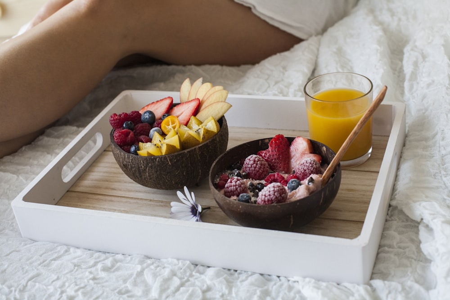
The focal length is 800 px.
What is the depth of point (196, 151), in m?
0.831
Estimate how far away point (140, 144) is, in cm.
84.3
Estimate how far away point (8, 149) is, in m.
1.052
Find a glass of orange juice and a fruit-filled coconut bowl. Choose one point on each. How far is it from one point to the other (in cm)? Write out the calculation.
Glass of orange juice: pixel (339, 113), depth: about 85.9 cm
Fruit-filled coconut bowl: pixel (274, 185), depth: about 75.1 cm
Difference across the image: about 10.7 cm
Depth difference = 85.9 - 75.1 = 10.8 cm
Distance = sqrt(difference across the image^2 + depth difference^2) = sqrt(10.7^2 + 10.8^2) = 15.2 cm
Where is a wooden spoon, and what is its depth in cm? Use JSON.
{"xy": [352, 136], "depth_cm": 79.5}
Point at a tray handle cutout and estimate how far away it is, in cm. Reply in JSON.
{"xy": [81, 158], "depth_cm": 101.2}
